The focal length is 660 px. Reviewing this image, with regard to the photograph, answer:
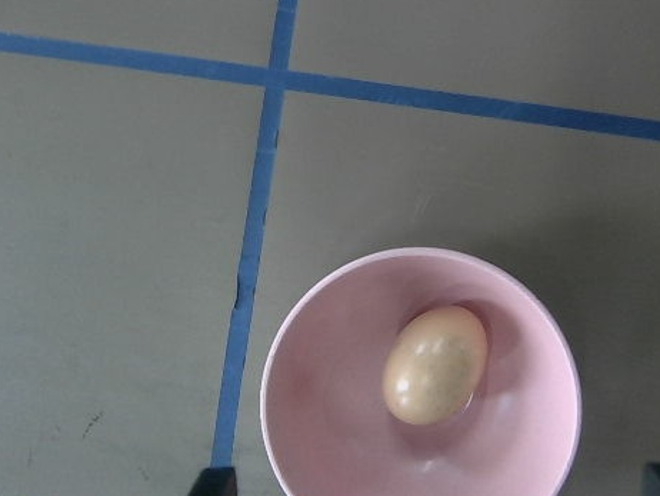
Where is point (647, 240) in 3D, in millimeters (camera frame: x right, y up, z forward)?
(157, 3, 315)

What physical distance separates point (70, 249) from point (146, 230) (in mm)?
41

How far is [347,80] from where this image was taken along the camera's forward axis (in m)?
0.333

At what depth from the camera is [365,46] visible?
33.1 centimetres

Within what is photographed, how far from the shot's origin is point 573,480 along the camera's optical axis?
0.323m

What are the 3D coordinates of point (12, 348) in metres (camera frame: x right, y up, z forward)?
(-0.165, -0.052, 0.359)

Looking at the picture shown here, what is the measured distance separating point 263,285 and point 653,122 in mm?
211

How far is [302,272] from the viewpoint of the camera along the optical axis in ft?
1.109

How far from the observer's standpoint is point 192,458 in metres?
0.348

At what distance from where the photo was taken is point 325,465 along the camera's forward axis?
1.006ft

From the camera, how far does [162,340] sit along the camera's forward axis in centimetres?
34.8

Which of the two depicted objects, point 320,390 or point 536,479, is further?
point 320,390

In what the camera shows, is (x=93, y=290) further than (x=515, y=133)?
Yes

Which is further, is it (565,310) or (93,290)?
(93,290)

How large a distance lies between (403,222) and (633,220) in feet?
0.374

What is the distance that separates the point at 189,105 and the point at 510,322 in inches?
7.61

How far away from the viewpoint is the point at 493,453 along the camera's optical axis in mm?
309

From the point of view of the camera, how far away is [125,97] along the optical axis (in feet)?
1.143

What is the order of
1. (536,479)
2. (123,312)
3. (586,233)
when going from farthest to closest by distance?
(123,312)
(586,233)
(536,479)

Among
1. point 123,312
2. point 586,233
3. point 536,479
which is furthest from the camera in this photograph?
point 123,312

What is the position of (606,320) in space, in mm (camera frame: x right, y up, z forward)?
(137, -36, 319)

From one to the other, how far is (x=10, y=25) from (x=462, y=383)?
29.2cm

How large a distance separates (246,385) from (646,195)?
0.729 feet
